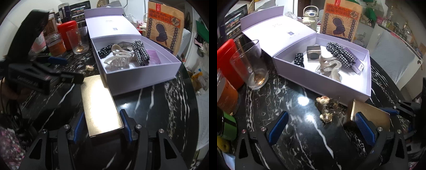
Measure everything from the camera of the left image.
### How wide should I open the fingers to get around the gold flat box at x=99, y=103, in centimeters? Format: JSON
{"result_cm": 4.2}

### Work out whether the gold flat box at x=99, y=103 or the white box at x=141, y=77 is the more distant one. Format: JSON
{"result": "white box"}

